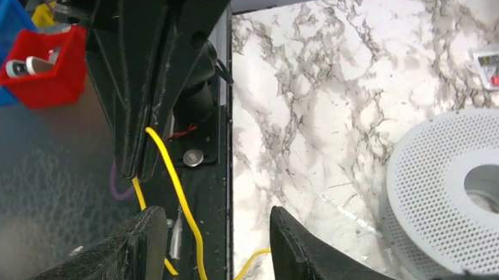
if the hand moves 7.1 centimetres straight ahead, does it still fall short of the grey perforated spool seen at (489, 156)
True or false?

true

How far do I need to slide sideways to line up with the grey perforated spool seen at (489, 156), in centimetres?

From here, 26.8 centimetres right.

